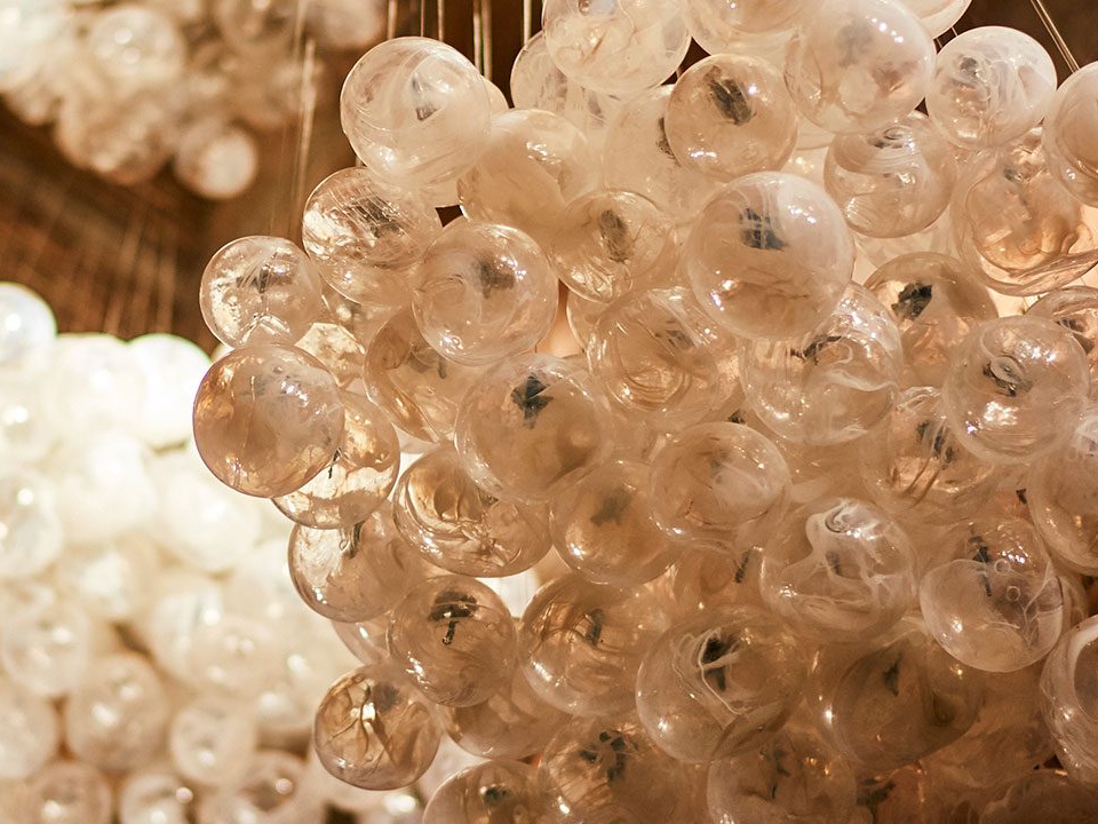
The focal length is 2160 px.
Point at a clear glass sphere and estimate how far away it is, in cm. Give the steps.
Pixel: (769, 255)
Edges: (716, 319), (824, 191)
Size in the image = sqrt((824 - 716)^2 + (319 - 191)^2) = 167 px
Physical size: about 10.0 cm
Distance = focal length * physical size / size in the image = 2160 * 10.0 / 167 = 129.3 cm
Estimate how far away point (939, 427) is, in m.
1.339
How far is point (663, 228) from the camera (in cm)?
140.0
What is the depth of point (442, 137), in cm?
140.1
